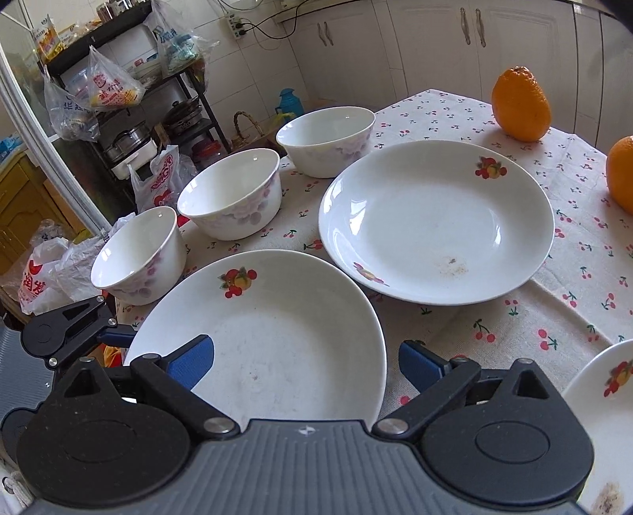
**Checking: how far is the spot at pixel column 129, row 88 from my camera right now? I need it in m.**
It's about 0.865 m away.

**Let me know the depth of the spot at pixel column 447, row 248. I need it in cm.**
Somewhere near 20.6 cm.

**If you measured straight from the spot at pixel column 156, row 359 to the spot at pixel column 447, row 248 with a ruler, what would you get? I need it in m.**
That's roughly 0.203 m.

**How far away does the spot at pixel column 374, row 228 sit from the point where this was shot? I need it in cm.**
Roughly 24.2 cm from the viewpoint.

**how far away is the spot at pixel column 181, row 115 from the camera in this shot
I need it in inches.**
Roughly 49.1 in.

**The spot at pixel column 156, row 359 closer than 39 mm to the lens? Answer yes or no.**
No

